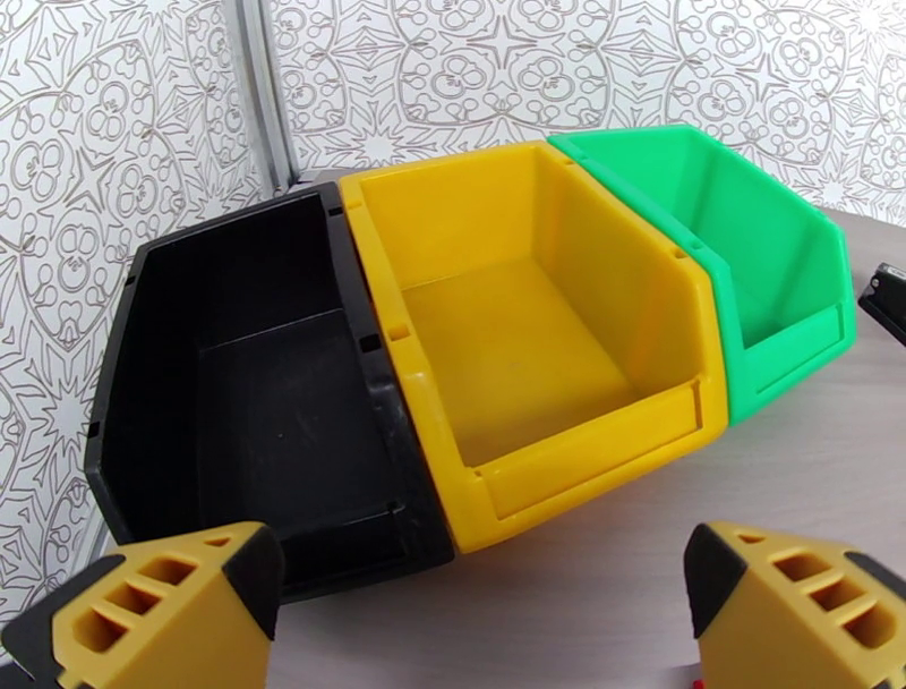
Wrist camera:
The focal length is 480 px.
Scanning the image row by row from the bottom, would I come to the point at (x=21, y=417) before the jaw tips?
no

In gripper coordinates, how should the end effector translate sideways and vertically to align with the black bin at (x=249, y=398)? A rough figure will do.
left 0.12 m, down 0.05 m

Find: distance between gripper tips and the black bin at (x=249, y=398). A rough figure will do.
about 0.19 m

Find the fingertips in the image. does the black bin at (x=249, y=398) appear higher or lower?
higher

